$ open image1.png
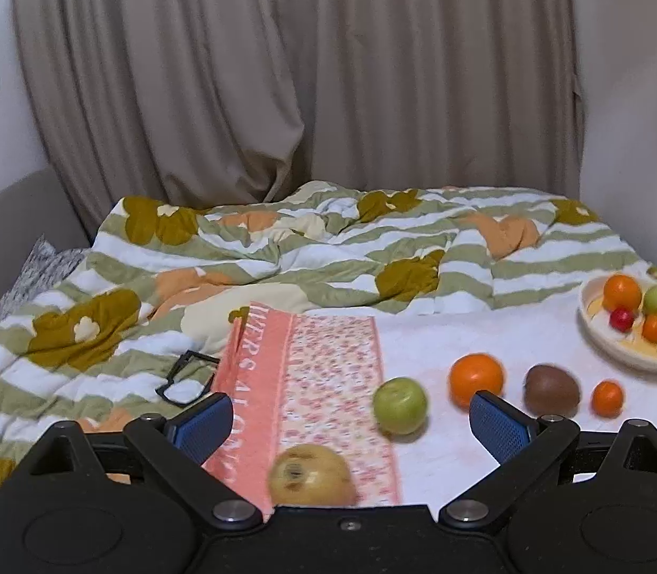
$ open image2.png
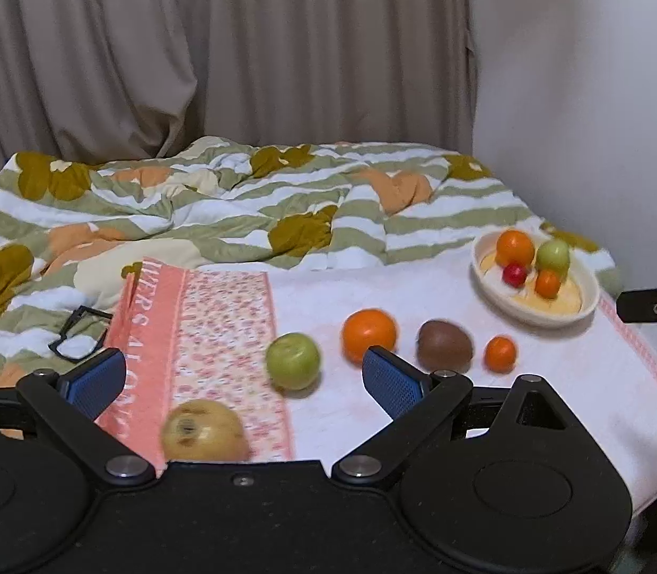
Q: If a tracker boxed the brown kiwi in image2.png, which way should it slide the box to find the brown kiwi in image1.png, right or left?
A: Right
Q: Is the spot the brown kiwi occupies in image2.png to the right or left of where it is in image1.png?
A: Left
